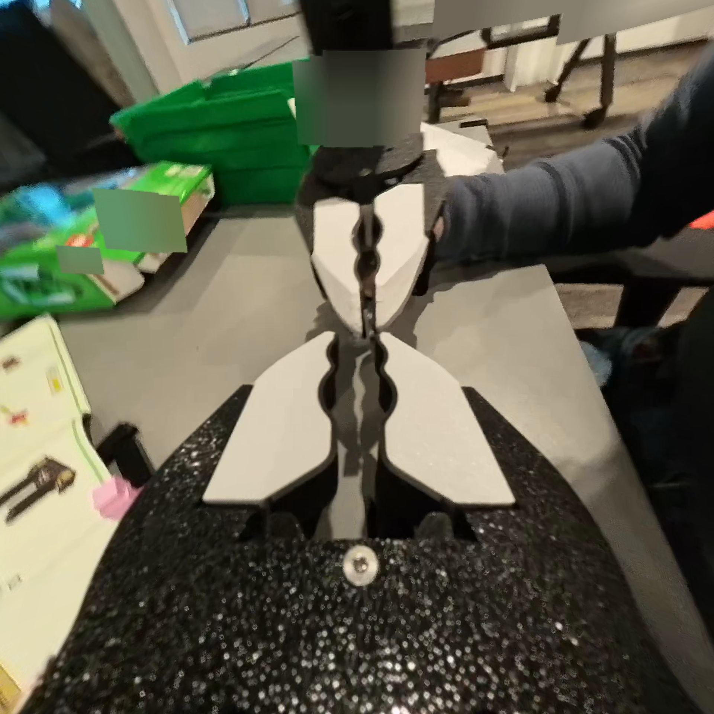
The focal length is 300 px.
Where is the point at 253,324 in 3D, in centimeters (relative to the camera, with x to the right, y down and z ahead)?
(-10.2, -3.2, 29.5)

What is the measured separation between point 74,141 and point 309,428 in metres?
1.424

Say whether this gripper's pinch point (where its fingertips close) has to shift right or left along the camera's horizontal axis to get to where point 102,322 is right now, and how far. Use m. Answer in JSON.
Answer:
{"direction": "left", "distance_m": 0.289}

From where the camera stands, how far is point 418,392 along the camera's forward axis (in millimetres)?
93

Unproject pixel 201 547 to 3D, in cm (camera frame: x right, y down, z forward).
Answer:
(-2.9, 3.5, 5.5)

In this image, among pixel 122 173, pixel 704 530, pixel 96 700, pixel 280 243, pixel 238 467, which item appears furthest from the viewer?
pixel 122 173

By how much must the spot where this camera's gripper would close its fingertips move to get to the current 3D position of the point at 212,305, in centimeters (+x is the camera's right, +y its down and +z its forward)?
(-15.8, -4.7, 18.2)

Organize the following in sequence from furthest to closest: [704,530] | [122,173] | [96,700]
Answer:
1. [122,173]
2. [704,530]
3. [96,700]

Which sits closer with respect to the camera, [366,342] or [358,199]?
[358,199]

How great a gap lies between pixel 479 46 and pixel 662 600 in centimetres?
72.2

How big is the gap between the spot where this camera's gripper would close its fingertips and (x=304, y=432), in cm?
7.3

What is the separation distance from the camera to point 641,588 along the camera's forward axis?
0.135m

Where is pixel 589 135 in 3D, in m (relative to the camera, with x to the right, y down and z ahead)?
(1.485, -1.409, 1.909)

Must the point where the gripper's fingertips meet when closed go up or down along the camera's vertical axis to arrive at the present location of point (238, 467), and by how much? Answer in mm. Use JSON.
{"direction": "down", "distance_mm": 35}

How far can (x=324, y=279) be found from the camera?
15.8cm

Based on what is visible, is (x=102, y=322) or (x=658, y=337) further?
(x=102, y=322)

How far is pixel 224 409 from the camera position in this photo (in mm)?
86

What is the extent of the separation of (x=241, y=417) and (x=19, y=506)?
0.237 metres

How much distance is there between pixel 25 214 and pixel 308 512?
21.74 inches

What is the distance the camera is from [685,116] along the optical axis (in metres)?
0.213

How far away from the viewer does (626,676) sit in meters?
0.039

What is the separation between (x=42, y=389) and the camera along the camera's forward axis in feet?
0.926

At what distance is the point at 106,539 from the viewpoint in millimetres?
187

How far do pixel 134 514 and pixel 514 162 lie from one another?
2391mm

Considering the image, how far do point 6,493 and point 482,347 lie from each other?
35.0 cm

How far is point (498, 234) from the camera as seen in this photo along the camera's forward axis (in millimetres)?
257

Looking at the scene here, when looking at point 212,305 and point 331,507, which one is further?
point 212,305
